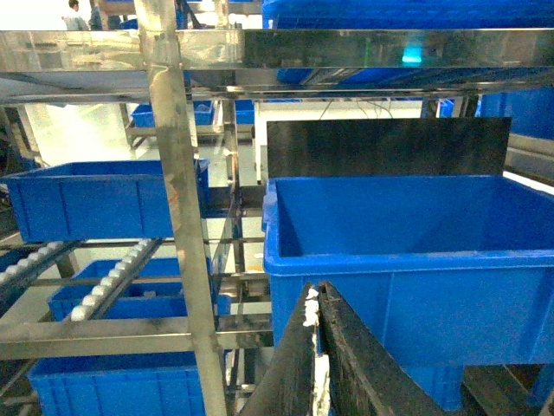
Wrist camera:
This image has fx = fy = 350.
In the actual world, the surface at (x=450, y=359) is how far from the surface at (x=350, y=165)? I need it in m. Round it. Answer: 0.39
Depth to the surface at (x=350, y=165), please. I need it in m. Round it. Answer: 0.70
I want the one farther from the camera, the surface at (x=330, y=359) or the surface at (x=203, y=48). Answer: surface at (x=203, y=48)
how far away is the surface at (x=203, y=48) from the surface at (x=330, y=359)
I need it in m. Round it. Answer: 0.34
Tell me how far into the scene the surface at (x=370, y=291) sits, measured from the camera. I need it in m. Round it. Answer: 0.39
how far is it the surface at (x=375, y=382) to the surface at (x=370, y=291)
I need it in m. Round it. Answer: 0.34
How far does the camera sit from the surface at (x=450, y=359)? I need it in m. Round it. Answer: 0.44
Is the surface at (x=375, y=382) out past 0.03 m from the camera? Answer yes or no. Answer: yes
